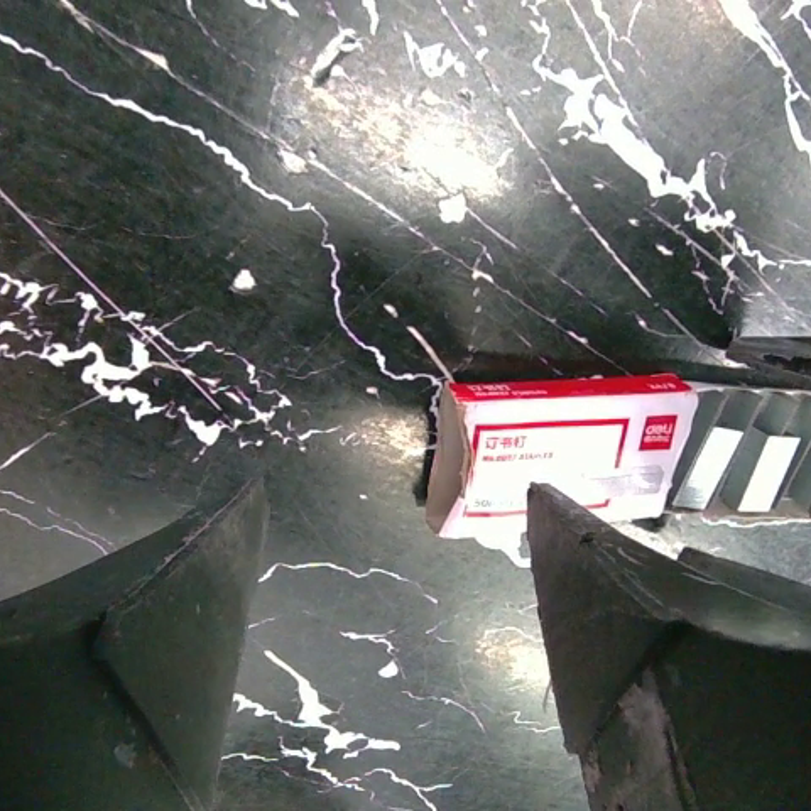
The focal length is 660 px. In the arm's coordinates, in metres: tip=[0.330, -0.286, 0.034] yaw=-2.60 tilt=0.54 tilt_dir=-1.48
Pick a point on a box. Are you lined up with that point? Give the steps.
Box: at (604, 440)
Spot straight below the gripper: (372, 456)
Offset right in the image ≈ 0.057 m
Offset up in the image ≈ 0.005 m
Image right, in the arm's axes = (cos(yaw), sin(yaw)) = (cos(-2.60), sin(-2.60)) = (-0.857, -0.516)
Image up, in the arm's axes = (-sin(yaw), cos(yaw)) = (0.516, -0.857)
Move = offset right · image right + offset up · image up = 0.057 · (-0.857, -0.516) + 0.005 · (0.516, -0.857) = (-0.046, -0.034) m
Goal = tip + move = (0.330, -0.286) + (-0.046, -0.034) = (0.284, -0.320) m
Distance to move = √((-0.046)² + (-0.034)²) = 0.057 m
Lined up (within 0.02 m)? 0.057 ≥ 0.02, so no
